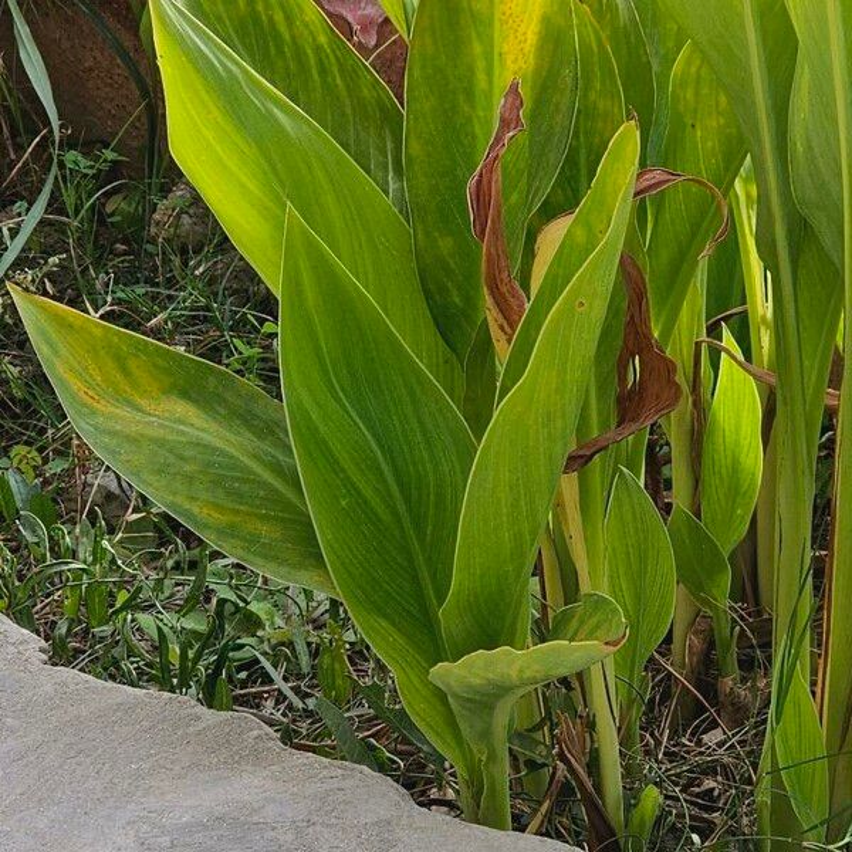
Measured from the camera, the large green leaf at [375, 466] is 1.35 m away.
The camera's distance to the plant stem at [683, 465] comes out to 1.69 m.
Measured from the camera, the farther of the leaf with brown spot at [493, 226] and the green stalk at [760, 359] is the green stalk.
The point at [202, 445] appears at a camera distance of 1.41 m.
